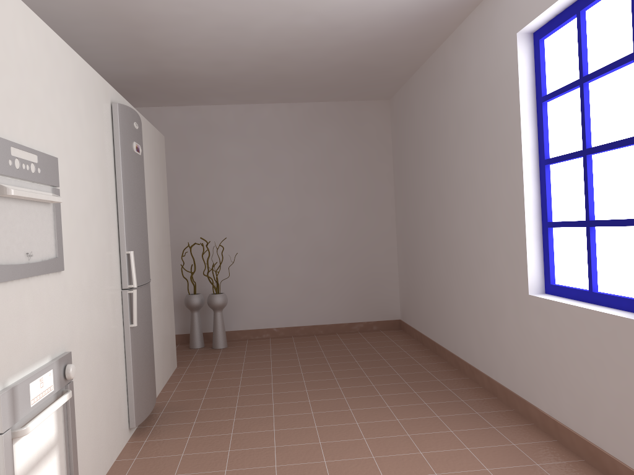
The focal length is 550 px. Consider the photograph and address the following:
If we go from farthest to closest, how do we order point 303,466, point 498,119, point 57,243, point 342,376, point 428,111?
point 428,111 > point 342,376 > point 498,119 > point 303,466 > point 57,243

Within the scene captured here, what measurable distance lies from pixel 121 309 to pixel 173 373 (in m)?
1.64

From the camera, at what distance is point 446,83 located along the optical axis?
4148 millimetres

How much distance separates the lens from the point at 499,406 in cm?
333

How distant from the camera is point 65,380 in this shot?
2.13m

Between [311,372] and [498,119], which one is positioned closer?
[498,119]

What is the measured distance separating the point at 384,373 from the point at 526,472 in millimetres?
1815

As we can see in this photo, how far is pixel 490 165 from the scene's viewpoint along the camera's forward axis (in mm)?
3428

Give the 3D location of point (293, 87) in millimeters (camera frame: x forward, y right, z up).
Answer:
(5248, -222, 1435)

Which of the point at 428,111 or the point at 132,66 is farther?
the point at 428,111

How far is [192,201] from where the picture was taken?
5.79 meters

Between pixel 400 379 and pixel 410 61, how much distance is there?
2.59m

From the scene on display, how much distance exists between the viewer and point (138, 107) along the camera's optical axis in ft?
18.8

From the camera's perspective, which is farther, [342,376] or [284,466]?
[342,376]

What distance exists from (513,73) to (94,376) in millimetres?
2688

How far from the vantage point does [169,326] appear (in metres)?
4.50

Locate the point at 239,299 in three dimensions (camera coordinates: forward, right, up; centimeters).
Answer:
(584, -82, -66)

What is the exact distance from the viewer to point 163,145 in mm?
4653

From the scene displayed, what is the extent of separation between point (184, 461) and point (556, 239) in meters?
2.29

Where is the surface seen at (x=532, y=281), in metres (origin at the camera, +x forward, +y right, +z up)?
(3.02, 1.18, -0.24)

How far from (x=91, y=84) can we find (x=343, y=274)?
12.1 feet

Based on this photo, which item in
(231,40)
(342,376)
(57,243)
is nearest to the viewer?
(57,243)

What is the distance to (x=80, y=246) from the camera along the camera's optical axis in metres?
2.45
